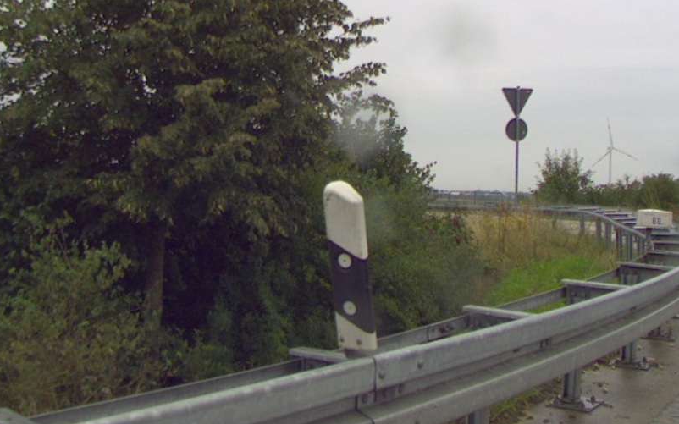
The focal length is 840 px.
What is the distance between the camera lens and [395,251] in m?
10.9

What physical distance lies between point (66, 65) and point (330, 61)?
2.65 metres

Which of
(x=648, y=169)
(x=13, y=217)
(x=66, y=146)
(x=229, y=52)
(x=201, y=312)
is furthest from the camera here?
(x=648, y=169)

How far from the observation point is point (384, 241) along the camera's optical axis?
1105cm

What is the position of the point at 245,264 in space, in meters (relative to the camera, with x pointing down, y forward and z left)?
(0.62, 10.17, 1.15)

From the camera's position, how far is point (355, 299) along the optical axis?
35.4 feet

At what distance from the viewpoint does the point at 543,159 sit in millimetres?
50312

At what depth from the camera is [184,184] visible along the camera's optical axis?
8221 mm

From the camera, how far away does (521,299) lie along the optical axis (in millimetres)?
11751

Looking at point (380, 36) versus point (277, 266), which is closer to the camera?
point (380, 36)

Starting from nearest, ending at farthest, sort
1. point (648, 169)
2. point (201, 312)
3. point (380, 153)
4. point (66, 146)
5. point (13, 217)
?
point (13, 217), point (66, 146), point (201, 312), point (380, 153), point (648, 169)

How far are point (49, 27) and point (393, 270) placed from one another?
485cm

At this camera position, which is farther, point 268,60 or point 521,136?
point 521,136

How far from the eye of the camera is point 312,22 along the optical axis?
10.00 meters

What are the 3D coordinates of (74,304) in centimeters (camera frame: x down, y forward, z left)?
(84, 766, 248)

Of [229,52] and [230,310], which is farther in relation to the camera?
[230,310]

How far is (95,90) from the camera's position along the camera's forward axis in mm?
7446

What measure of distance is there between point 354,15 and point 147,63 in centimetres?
255

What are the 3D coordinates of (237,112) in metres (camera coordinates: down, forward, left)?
(-0.92, 7.97, 0.98)

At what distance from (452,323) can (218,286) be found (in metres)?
3.60

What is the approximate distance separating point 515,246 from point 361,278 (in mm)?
6273

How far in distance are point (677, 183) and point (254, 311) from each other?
137ft

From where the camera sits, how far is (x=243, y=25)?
31.0 feet
